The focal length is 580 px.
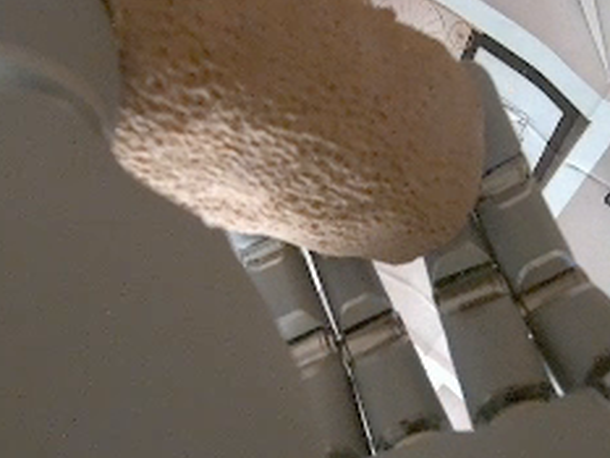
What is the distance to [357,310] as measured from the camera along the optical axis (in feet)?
0.439

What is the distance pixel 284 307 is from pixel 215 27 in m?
0.060

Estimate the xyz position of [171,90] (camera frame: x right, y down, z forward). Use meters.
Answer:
(-0.022, -0.021, 0.099)

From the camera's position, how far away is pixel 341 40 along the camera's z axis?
11.2cm

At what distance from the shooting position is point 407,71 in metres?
0.116

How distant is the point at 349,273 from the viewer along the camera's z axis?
0.444 ft

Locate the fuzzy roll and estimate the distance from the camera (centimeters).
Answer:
[284, 100], 10.6 centimeters

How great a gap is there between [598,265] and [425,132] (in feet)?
1.404

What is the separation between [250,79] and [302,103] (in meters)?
0.010

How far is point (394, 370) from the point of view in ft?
0.415

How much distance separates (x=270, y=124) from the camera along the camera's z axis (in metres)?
0.105

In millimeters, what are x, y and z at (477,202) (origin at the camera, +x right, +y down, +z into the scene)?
(37, -5, 123)

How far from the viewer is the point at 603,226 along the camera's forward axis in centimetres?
46.3

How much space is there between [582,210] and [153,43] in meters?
0.446

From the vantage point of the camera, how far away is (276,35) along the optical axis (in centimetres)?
10.7
